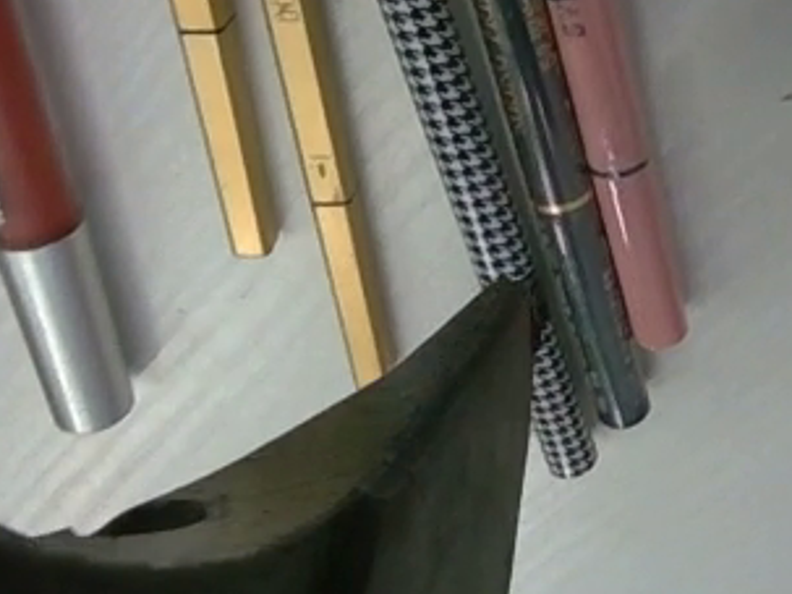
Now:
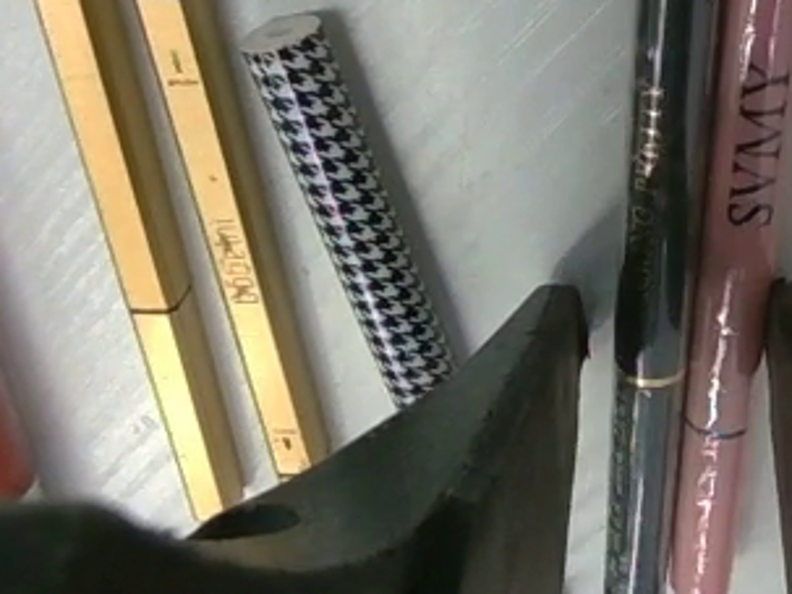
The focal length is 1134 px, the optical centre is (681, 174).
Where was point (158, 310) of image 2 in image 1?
[206, 30]
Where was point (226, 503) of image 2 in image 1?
[265, 236]
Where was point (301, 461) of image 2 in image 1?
[336, 189]
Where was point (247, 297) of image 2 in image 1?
[288, 14]
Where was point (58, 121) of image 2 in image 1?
out of view
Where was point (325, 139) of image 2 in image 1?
out of view
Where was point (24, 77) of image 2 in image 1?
out of view
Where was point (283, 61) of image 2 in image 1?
out of view
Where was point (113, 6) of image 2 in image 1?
out of view
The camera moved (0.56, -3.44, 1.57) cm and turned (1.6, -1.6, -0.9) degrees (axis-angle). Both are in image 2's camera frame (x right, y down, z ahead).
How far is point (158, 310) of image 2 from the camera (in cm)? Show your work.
In image 1: (206, 30)
Lens distortion: small
Corrected for the turn = (206, 30) rotated by (-1.6, 1.6, 0.9) degrees = (246, 56)
Disparity in y = 56 − 310 = -254 px
Pixels from centre = 56 − 174 = -118 px
Depth = (focal length × move down − pixels from centre × move ahead) / disparity = (1134 × (-3.44) − (-118) × 1.57) / (-254) = (-3900.96 − (-185.26)) / (-254) = -3715.7 / (-254) = 14.6 cm
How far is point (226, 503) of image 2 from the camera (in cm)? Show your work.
In image 1: (265, 236)
Lens distortion: small
Corrected for the turn = (265, 236) rotated by (-1.6, 1.6, 0.9) degrees = (299, 261)
Disparity in y = 261 − 503 = -242 px
Pixels from centre = 261 − 174 = 87 px
Depth = (focal length × move down − pixels from centre × move ahead) / disparity = (1134 × (-3.44) − 87 × 1.57) / (-242) = (-3900.96 − 136.59) / (-242) = -4037.55 / (-242) = 16.7 cm
